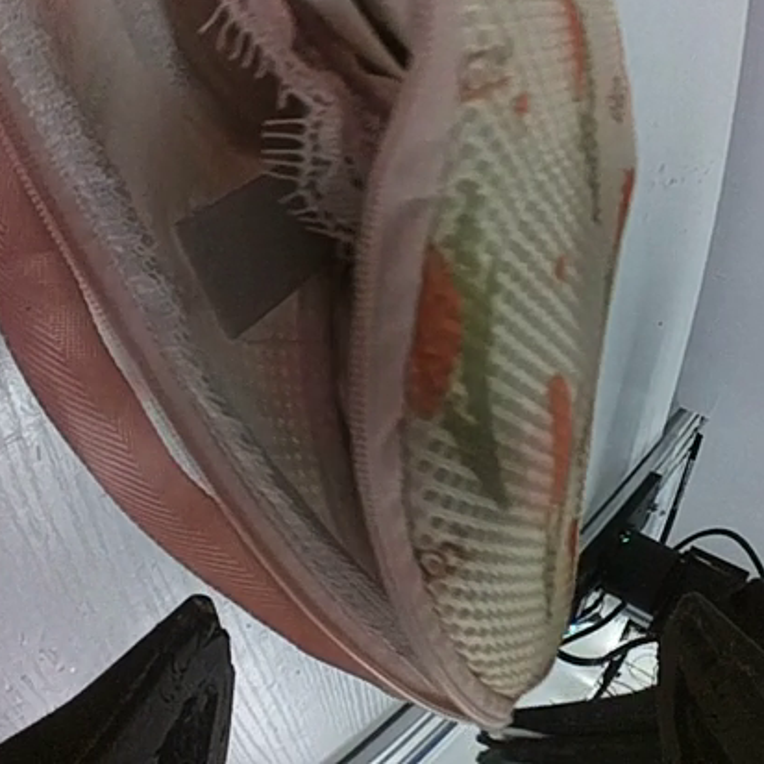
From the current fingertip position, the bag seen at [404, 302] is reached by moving 0.5 cm left, 5.4 cm up and 1.1 cm forward.
